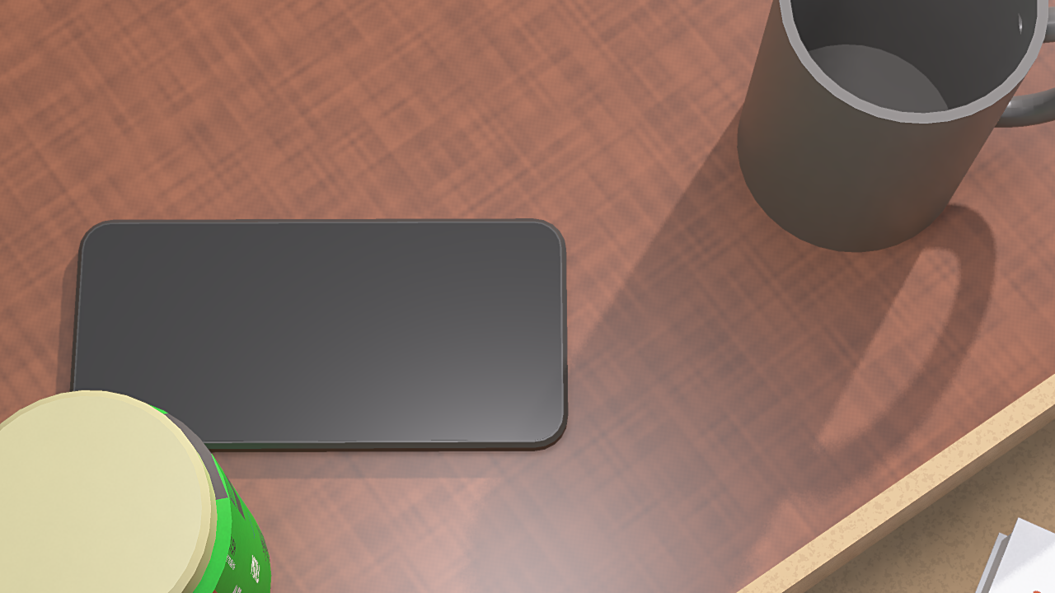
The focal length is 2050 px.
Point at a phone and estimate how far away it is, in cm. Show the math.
Location: (331, 330)
Endpoints: (73, 336), (566, 334)
Size in the image = sqrt((566 - 73)^2 + (336 - 334)^2) = 493 px
Actual size ≈ 15.3 cm
Distance from the camera = focal length * actual size / size in the image = 2050 * 15.3 / 493 = 63.6 cm
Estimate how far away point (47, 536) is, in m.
0.508
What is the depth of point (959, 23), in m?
0.621
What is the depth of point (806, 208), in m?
0.627
